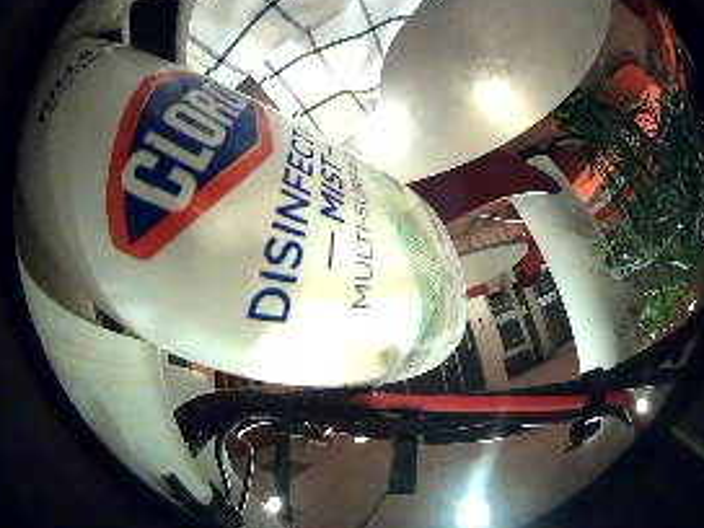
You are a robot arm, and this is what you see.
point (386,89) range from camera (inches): 6.1
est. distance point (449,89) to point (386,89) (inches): 3.2
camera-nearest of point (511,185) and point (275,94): point (275,94)
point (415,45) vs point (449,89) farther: point (449,89)
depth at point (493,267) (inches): 36.1
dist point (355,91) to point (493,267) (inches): 43.1
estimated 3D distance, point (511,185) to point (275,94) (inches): 20.5
